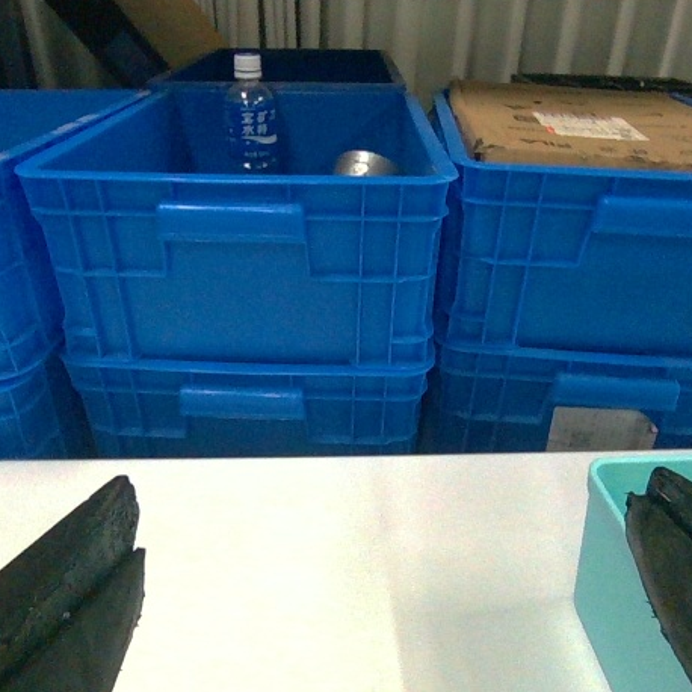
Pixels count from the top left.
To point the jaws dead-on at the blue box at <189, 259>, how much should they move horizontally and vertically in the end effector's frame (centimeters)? 11.7 centimeters to the left, 10.6 centimeters down
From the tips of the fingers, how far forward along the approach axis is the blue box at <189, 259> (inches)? 13.8 inches
